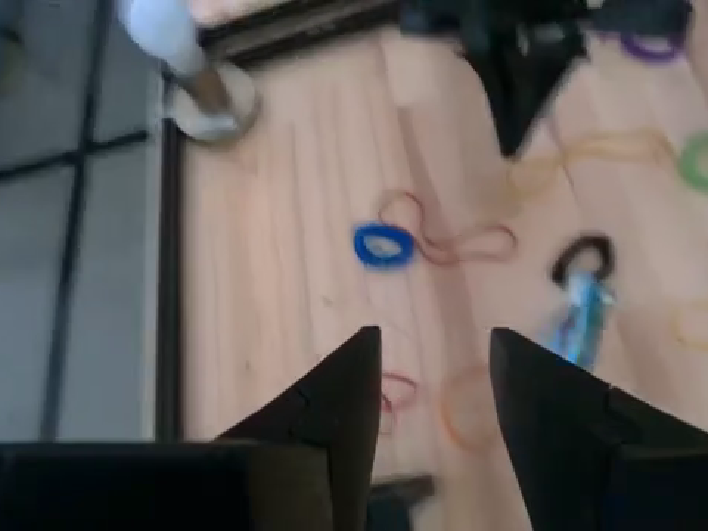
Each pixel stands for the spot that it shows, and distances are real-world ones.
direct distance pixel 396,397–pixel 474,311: 9.8 centimeters
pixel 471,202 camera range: 43.6 centimeters
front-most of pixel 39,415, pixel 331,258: pixel 331,258
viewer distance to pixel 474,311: 40.1 centimeters
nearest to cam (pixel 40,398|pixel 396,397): pixel 396,397
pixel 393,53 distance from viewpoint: 52.4 centimeters
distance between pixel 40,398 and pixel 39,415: 5.0 centimeters
